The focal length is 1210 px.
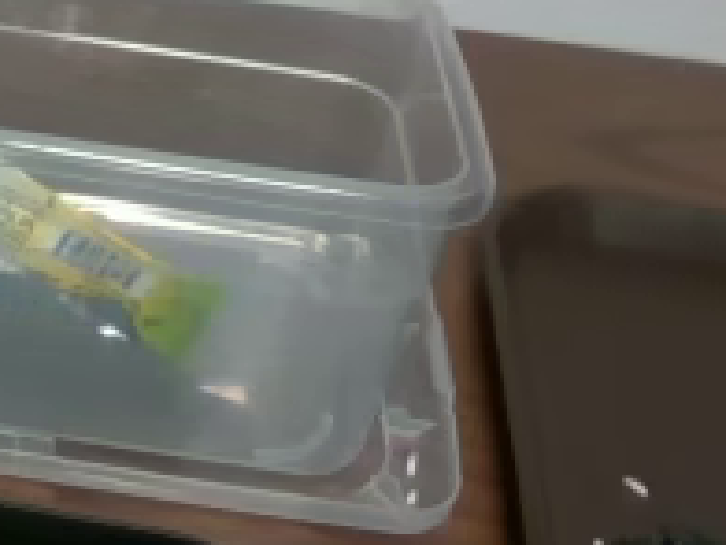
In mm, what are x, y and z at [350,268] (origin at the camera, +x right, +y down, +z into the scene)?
(-4, -1, 288)

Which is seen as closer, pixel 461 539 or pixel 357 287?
pixel 357 287

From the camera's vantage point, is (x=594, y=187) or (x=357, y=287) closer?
(x=357, y=287)

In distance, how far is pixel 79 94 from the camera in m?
0.389

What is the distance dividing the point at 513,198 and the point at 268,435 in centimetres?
18.3

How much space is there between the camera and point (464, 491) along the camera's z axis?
0.355 m

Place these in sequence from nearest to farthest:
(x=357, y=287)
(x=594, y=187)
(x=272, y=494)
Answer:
(x=357, y=287) → (x=272, y=494) → (x=594, y=187)

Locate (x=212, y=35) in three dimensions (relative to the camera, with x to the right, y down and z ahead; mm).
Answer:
(-48, -76, 379)

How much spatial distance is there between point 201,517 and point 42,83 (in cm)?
15.5

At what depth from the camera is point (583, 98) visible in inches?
22.83

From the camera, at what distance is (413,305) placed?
0.304 metres

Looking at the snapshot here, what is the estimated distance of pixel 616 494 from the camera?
1.196 ft

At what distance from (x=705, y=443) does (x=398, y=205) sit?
161 mm

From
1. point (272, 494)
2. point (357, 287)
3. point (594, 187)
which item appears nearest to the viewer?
point (357, 287)

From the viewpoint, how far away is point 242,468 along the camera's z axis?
0.334 meters

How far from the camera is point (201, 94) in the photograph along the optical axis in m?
0.391

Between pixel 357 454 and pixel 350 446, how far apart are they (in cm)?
1.1

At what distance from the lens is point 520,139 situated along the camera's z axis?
537 millimetres

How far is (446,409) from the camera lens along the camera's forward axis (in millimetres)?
368

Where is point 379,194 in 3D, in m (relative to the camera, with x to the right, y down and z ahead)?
(0.003, -0.018, 0.277)

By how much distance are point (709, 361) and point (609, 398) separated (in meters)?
0.048

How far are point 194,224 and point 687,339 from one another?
0.217m
